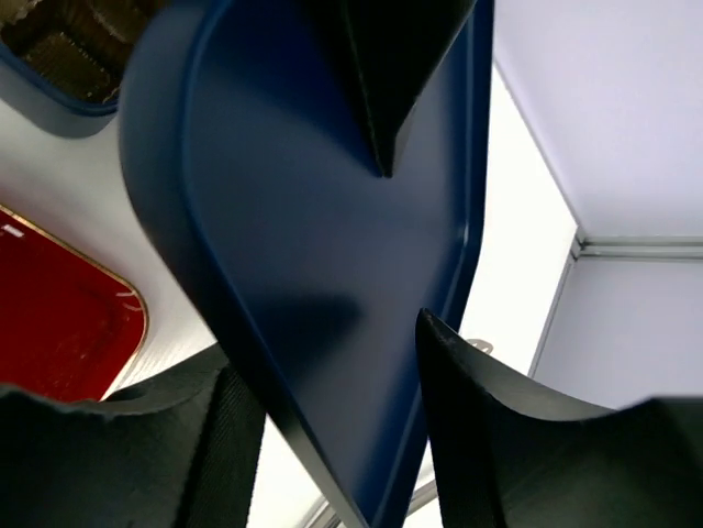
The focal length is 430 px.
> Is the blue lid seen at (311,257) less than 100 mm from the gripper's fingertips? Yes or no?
Yes
